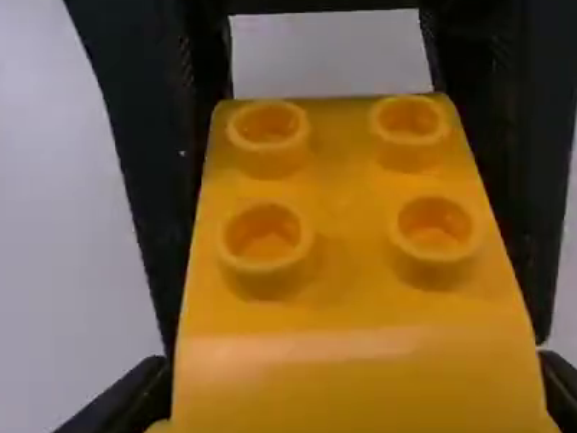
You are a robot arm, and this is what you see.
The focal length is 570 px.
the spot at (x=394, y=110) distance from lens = 0.076 m.
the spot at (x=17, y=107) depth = 0.177 m.
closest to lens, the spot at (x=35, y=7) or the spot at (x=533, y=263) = The spot at (x=533, y=263).
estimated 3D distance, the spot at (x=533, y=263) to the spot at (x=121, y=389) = 0.060 m.
